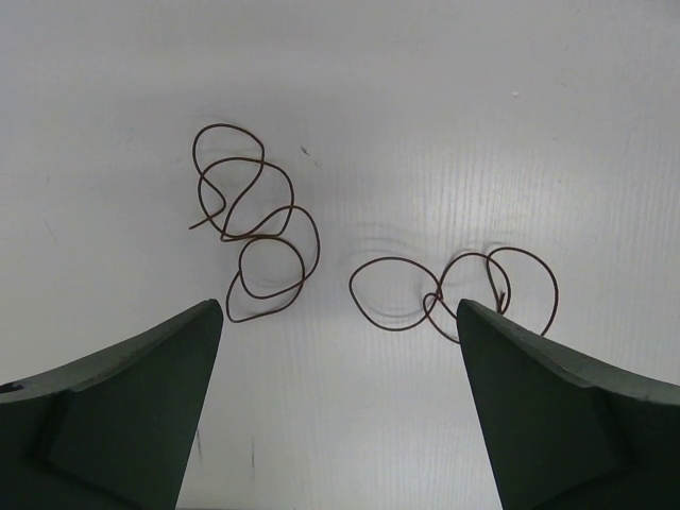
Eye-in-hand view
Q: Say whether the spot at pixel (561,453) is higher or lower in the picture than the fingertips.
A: lower
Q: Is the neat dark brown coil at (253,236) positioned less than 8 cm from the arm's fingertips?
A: no
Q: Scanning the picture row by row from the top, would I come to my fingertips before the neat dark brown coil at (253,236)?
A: no
